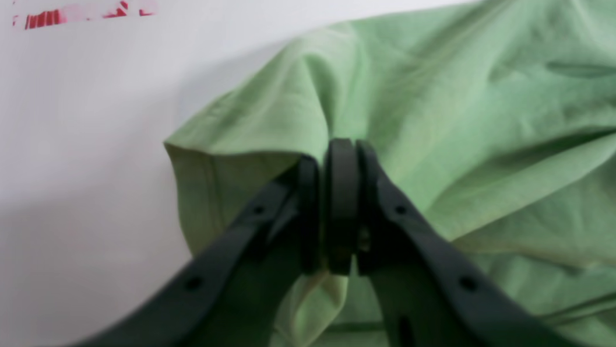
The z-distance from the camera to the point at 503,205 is 132 mm.
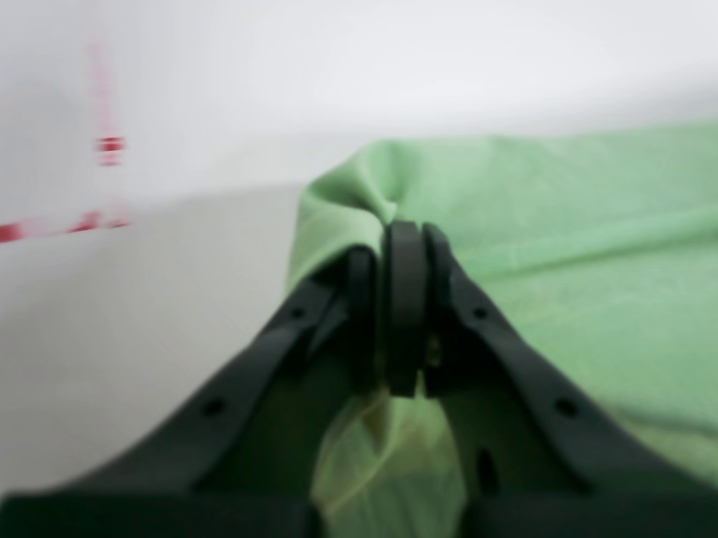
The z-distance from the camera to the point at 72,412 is 191 mm.
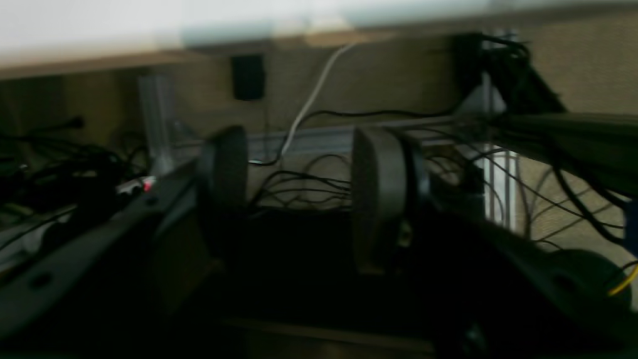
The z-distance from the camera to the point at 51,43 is 107 mm.
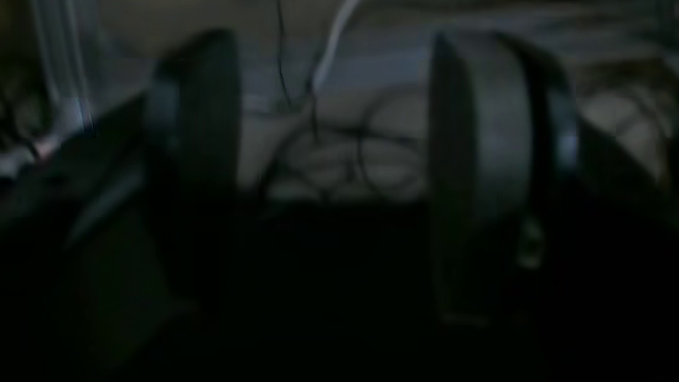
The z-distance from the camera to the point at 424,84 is 794 mm.
